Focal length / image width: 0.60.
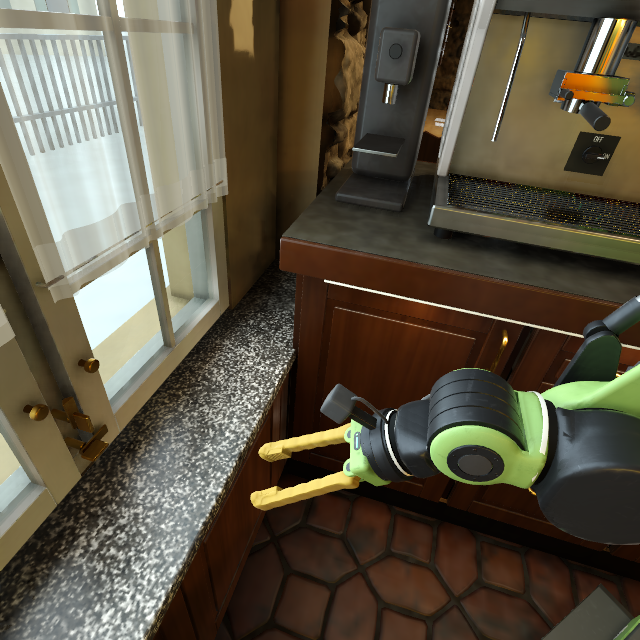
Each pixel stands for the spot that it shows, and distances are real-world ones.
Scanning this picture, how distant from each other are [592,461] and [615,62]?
766mm

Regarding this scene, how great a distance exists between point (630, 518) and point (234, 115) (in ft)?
3.20

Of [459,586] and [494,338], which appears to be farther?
[459,586]

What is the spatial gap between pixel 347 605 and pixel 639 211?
48.78 inches

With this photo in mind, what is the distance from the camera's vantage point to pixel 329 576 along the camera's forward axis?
3.862 feet

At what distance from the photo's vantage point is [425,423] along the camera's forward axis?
0.36 metres

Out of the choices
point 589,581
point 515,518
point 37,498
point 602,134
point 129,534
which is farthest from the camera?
point 589,581

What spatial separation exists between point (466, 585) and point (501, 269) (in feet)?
3.26

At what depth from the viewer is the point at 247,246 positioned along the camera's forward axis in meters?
1.16

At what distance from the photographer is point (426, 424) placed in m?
0.36

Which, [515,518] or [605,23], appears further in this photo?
[515,518]

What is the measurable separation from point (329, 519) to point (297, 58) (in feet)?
4.57

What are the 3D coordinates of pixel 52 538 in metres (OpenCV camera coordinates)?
(-0.424, 0.346, 0.627)

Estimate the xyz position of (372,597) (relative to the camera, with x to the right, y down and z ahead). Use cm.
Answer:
(15.2, 80.1, 114.3)

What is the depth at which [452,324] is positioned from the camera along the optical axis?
0.85 meters

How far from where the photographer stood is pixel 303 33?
103.1 centimetres

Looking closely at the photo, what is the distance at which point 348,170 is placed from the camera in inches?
48.30

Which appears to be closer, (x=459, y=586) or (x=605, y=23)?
(x=605, y=23)

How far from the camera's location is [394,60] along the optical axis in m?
0.85

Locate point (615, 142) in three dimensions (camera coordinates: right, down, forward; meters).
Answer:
(0.644, -0.387, 0.863)

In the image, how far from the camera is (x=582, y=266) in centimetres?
80.8

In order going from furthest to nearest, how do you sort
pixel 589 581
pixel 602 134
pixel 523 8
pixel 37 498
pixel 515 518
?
pixel 589 581 → pixel 515 518 → pixel 602 134 → pixel 523 8 → pixel 37 498

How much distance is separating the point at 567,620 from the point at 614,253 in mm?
924
